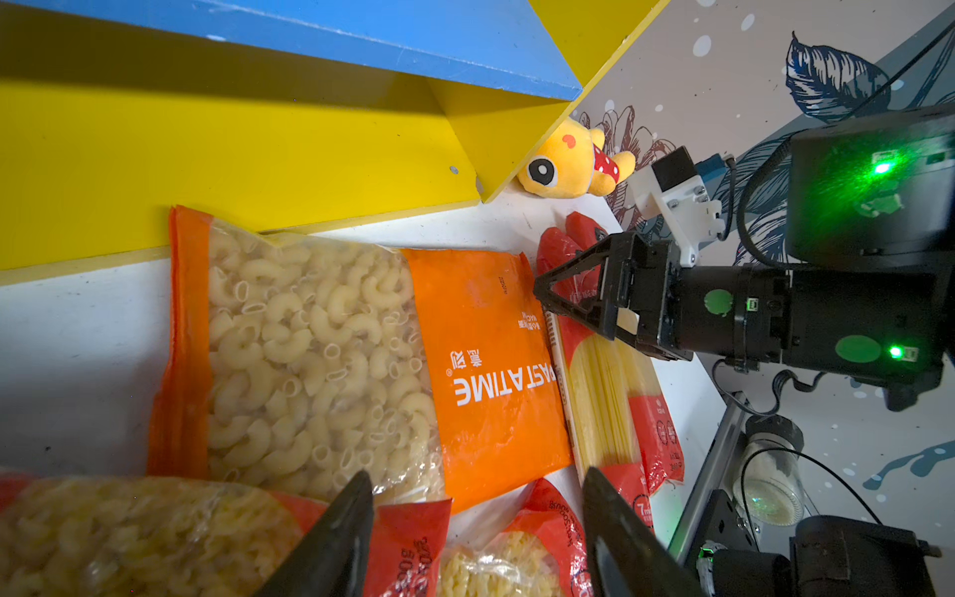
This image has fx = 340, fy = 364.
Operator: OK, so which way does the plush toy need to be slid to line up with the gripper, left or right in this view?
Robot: left
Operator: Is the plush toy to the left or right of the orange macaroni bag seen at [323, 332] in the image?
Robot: right
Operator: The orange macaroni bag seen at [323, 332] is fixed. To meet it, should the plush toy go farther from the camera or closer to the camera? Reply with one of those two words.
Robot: closer
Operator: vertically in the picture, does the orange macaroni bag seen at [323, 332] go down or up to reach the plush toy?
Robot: up
